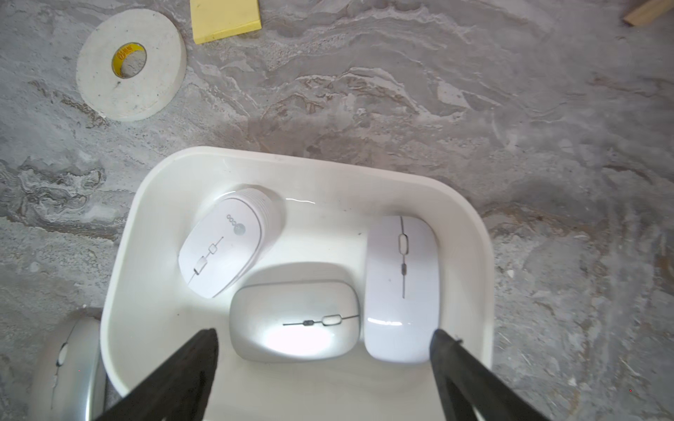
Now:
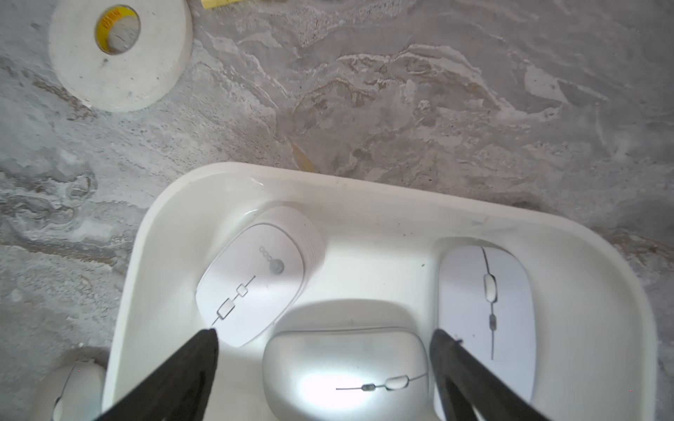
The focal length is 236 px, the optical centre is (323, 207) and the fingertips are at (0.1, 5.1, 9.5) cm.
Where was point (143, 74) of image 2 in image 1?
[146, 92]
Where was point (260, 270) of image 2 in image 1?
[226, 232]
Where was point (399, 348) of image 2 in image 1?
[335, 295]
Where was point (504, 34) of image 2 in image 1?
[421, 59]
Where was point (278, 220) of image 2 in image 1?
[243, 196]
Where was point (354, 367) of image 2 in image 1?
[299, 309]
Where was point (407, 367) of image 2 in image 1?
[341, 309]
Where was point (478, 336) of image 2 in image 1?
[393, 281]
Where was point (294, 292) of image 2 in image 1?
[253, 249]
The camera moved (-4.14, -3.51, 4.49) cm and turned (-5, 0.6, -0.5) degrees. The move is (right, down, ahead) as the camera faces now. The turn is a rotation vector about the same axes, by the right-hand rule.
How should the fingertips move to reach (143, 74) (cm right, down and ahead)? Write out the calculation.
In image 1: (146, 92)
Lens distortion: small, but non-square pixels can throw off triangulation
Depth by eye ≈ 19.2 cm
Right of the camera ≈ -14.7 cm
Down from the camera ≈ -10.1 cm
From the fingertips = (right, down, depth) - fingertips = (-14.7, -10.1, 19.2) - (0.1, 5.1, 9.5) = (-14.8, -15.2, 9.7) cm
Is that point where the fingertips would close? no
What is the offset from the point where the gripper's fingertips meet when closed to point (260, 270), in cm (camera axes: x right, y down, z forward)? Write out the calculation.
In image 1: (226, 232)
Lens distortion: small
Without the rotation = (226, 232) rotated by (5, -0.6, 0.5) degrees = (223, 211)
Disparity in y = 211 - 270 = -59 px
Pixels from centre = 211 - 207 = 4 px
Depth = (focal length · move down - pixels from centre · move ahead) / disparity = (236 · (-3.51) - 4 · 4.49) / (-59) = (-828.36 - 17.96) / (-59) = -846.32 / (-59) = 14.3 cm
Right of the camera ≈ -3.8 cm
Down from the camera ≈ 3.6 cm
From the fingertips = (right, down, depth) - fingertips = (-3.8, 3.6, 14.3) - (0.1, 5.1, 9.5) = (-3.9, -1.5, 4.8) cm
Is that point where the fingertips would close? no
